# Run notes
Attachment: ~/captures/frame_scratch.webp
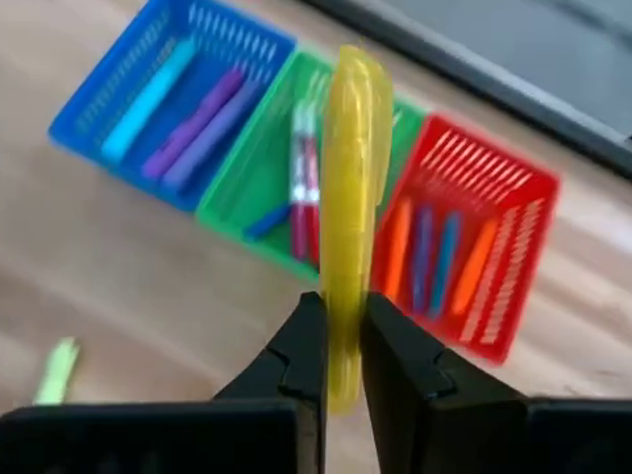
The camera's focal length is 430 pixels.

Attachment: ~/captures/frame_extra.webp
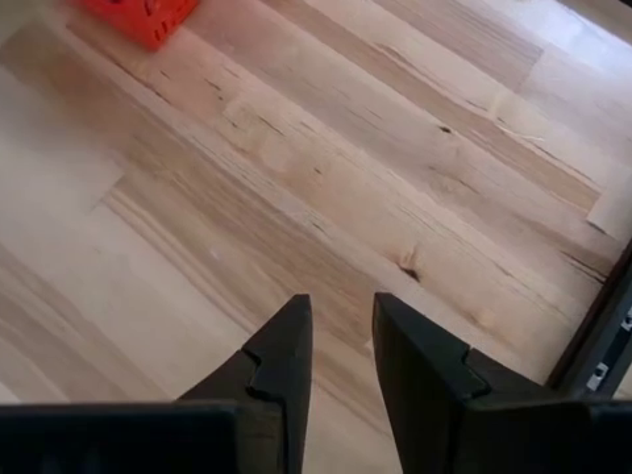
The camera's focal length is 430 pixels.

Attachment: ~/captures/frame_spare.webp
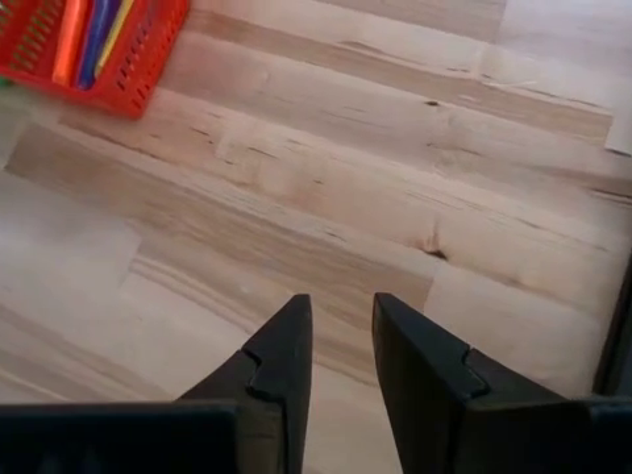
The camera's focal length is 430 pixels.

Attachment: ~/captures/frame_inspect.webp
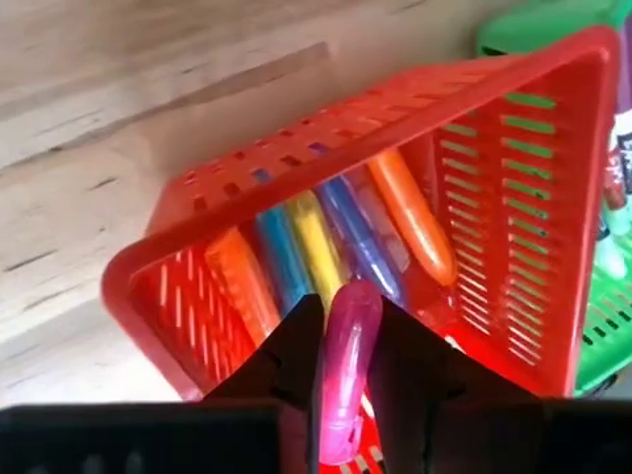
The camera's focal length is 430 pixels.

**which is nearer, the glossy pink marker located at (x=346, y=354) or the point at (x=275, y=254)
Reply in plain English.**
The nearer one is the glossy pink marker located at (x=346, y=354).

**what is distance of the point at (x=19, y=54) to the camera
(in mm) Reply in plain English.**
Estimated at 96 millimeters.

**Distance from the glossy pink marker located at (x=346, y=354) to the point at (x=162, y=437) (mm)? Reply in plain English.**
~58 millimeters

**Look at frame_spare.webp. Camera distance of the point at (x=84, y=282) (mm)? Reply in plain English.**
That's 261 millimeters.

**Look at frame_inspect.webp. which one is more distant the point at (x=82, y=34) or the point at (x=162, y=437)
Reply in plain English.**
The point at (x=82, y=34).

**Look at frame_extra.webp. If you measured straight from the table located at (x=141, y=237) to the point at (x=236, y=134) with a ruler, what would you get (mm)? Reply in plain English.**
About 81 millimeters.

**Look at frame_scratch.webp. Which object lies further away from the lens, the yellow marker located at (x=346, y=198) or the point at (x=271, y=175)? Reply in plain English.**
The point at (x=271, y=175) is further away.

